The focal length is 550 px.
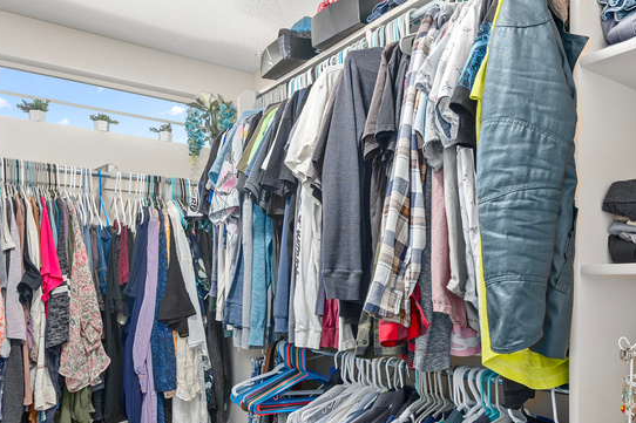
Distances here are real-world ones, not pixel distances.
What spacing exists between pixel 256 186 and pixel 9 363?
50.7 inches

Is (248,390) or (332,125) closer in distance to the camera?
(332,125)

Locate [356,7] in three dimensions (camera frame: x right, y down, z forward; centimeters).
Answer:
(13, -65, 187)

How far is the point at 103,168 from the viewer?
278 centimetres

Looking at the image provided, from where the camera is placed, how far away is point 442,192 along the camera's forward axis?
1.22m

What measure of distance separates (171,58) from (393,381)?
2.48 meters

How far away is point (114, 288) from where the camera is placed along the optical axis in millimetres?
2454

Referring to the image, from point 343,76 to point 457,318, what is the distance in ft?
2.39

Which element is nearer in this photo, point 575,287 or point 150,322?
point 575,287

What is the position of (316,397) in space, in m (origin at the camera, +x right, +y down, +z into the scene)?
(0.00, 0.68, 1.95)

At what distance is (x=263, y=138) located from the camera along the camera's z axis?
1.91 metres

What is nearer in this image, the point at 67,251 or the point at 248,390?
the point at 248,390

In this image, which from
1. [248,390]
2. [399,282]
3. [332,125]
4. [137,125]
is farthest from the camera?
[137,125]

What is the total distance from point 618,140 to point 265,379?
56.7 inches

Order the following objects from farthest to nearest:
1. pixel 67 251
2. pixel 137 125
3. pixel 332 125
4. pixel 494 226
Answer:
pixel 137 125 → pixel 67 251 → pixel 332 125 → pixel 494 226

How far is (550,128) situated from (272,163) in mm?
923

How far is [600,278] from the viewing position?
1072mm

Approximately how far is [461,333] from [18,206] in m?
1.98

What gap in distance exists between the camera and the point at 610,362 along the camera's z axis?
3.54 feet

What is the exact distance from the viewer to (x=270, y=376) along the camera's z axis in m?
2.04

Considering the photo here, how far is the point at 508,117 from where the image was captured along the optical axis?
100 centimetres

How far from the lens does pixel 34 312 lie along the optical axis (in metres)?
2.27

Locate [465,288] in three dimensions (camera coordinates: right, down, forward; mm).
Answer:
(314, 167, 1149)
